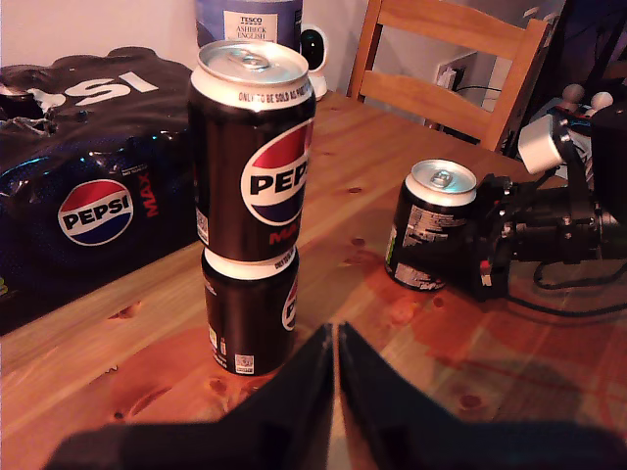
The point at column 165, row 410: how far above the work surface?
0.000 meters
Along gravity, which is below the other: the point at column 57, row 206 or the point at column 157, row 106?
The point at column 57, row 206
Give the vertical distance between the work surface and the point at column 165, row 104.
0.118 meters
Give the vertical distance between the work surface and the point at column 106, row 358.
0.000 meters
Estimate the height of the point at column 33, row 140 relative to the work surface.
0.119 meters
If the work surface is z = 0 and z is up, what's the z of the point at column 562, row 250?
0.089 meters
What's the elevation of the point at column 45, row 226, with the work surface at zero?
0.078 meters
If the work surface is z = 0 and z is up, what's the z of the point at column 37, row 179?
0.112 meters
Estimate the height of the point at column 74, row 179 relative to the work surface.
0.104 meters
